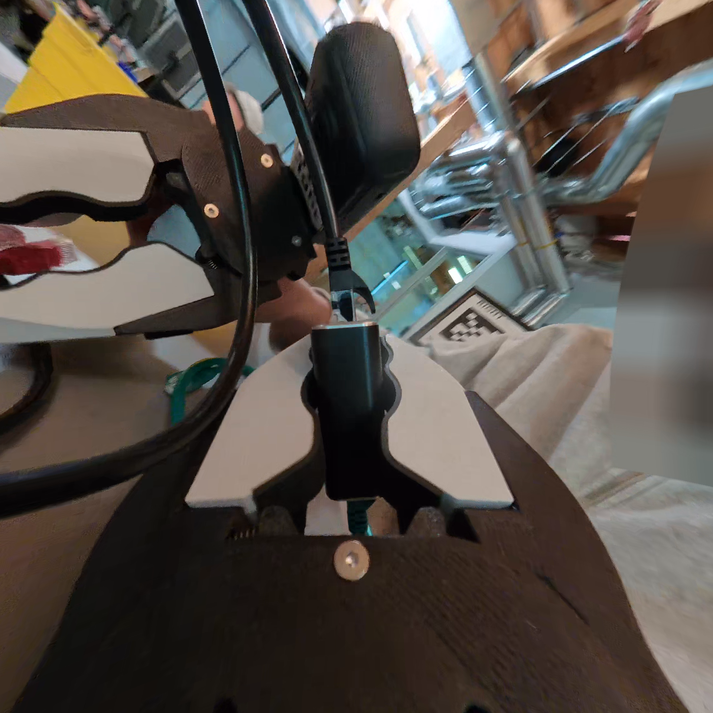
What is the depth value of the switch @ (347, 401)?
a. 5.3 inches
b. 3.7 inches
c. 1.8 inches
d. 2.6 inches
b
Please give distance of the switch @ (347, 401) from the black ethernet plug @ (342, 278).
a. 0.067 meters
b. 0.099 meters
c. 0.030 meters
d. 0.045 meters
d
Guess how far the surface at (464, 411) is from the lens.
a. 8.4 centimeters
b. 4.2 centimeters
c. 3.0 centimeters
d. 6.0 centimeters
a
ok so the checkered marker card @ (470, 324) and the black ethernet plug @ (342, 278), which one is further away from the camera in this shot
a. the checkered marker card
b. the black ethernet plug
a
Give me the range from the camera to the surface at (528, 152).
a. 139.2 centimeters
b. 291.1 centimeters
b
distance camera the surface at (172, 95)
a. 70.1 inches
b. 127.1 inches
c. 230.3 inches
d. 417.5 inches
a
